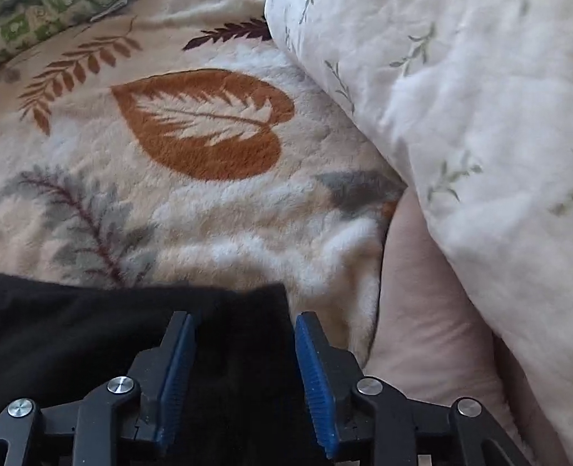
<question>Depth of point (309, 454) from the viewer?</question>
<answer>12.8 centimeters</answer>
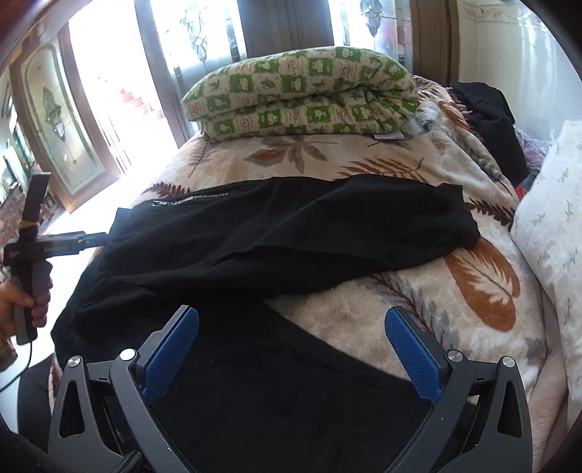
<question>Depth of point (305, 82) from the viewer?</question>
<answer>31.5 centimeters</answer>
